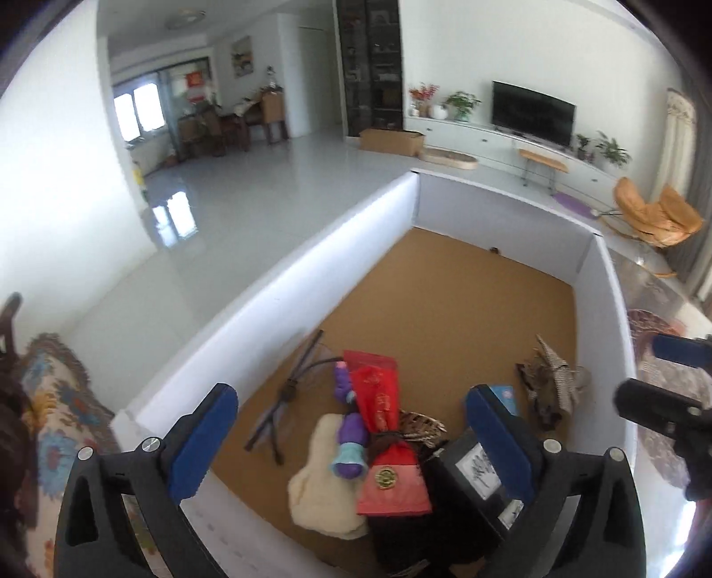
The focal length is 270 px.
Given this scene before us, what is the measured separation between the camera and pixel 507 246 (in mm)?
384

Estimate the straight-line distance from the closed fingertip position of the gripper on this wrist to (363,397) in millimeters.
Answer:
76

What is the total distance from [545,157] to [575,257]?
2.470 meters

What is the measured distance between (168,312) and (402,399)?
130.0cm

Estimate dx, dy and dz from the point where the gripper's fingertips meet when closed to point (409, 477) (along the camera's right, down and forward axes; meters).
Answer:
(0.039, 0.073, 0.019)

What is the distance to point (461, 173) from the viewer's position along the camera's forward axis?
2076mm

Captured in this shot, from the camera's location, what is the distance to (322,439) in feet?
0.668

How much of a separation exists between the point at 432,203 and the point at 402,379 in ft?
1.002

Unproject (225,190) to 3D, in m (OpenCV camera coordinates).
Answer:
(-1.148, -1.100, 2.192)

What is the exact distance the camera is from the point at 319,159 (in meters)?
2.547

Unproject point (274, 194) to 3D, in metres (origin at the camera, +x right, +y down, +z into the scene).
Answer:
(-0.591, -0.903, 1.967)

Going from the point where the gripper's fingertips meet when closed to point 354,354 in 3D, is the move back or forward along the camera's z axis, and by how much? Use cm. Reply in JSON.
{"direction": "forward", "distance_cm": 10.4}

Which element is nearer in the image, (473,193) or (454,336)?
(454,336)

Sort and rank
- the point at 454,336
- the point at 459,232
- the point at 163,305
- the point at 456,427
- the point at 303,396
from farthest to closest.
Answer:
the point at 163,305, the point at 459,232, the point at 454,336, the point at 303,396, the point at 456,427

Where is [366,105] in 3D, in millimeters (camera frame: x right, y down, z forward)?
(207, -2410, 2582)

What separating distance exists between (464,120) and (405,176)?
2.718 metres

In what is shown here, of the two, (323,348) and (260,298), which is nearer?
(260,298)

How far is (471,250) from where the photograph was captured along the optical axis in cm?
41.3

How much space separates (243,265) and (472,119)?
266.2 centimetres

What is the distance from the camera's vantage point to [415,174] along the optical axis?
40.4 cm

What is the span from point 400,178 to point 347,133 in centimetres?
327.0

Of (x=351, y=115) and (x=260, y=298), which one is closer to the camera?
(x=260, y=298)

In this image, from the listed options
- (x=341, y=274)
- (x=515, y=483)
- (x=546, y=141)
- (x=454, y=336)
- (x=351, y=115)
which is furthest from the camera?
(x=351, y=115)

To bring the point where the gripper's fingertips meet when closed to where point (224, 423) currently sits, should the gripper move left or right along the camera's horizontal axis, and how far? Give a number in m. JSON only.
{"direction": "left", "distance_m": 0.045}

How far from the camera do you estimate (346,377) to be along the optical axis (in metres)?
0.260

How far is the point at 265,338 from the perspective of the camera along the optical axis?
10.26 inches

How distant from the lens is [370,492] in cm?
14.6
